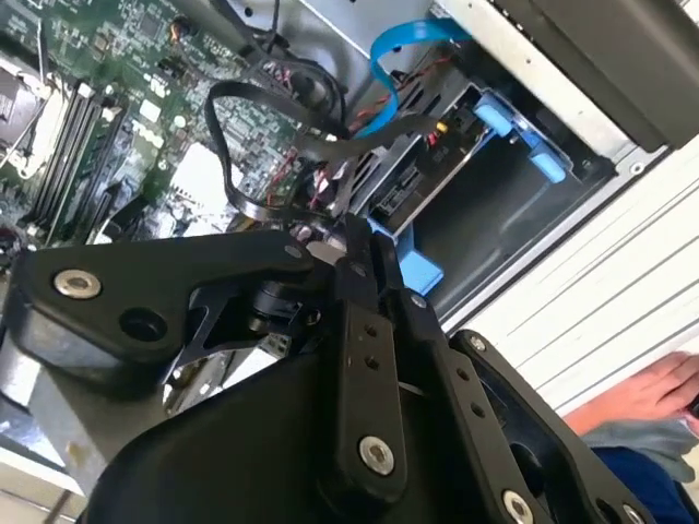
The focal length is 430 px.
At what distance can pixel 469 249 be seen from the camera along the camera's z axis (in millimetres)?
241

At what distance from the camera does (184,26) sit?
0.287m

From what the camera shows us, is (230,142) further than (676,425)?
No

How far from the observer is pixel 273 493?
0.061 m

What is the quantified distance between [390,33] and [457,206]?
144 millimetres

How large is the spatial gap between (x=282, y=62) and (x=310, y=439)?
27.8cm

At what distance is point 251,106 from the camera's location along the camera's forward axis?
12.50 inches

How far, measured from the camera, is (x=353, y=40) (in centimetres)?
21.7

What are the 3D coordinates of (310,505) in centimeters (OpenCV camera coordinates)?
(-0.5, 3.6, 6.2)

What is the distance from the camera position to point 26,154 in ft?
1.160

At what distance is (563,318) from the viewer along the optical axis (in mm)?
397

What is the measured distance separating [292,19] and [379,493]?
0.312 meters

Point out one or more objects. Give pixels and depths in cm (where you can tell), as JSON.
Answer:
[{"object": "dark cable connector", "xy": [417, 124]}, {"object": "disk", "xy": [419, 179], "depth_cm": 19.7}]

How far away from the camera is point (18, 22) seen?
0.999 feet

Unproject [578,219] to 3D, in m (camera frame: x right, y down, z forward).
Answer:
(0.097, -0.017, 0.181)

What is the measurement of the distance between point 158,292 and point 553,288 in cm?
37.4

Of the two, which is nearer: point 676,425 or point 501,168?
point 501,168

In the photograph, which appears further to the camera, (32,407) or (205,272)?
(205,272)
